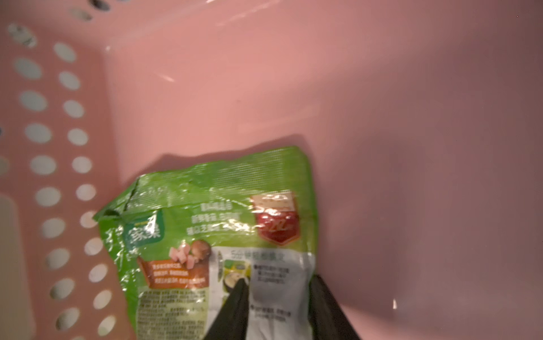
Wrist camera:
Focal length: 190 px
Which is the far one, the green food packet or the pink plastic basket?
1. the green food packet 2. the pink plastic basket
1
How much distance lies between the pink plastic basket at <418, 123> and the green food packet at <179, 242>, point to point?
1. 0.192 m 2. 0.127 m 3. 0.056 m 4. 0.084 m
2
